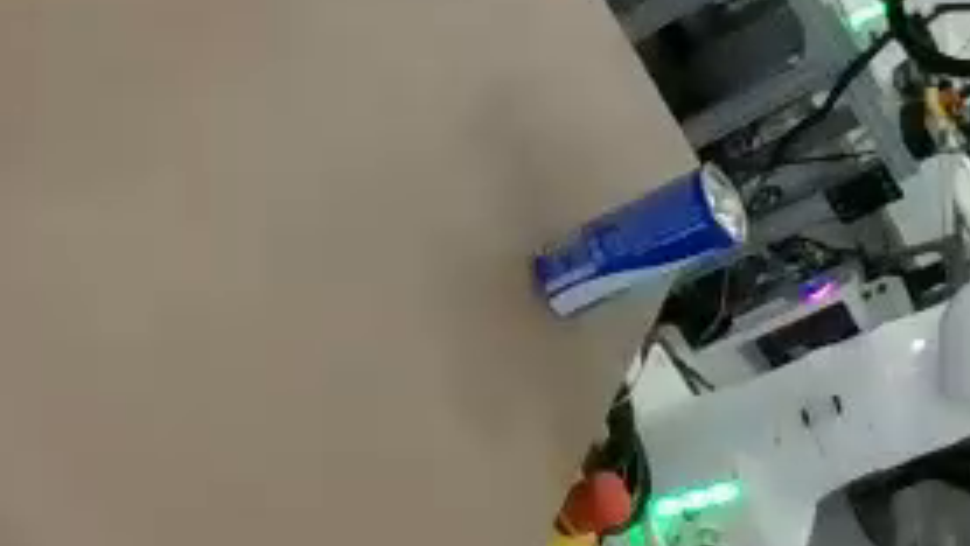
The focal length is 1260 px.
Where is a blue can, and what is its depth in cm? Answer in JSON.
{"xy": [691, 215], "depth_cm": 73.6}
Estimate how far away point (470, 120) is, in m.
0.781
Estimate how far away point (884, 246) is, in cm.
288.3
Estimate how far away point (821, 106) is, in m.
2.600
